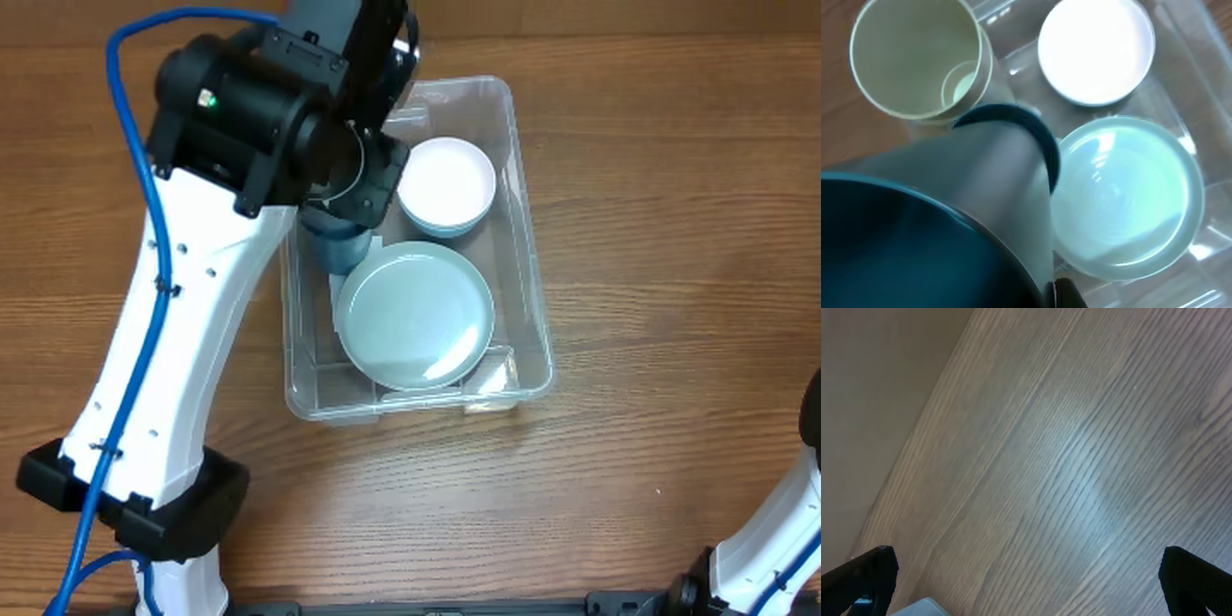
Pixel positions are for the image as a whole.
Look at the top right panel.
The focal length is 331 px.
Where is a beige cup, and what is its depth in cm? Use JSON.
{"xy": [915, 52], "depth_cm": 28.2}
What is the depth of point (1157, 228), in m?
0.392
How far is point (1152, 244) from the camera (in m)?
0.393
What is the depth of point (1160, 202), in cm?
39.1
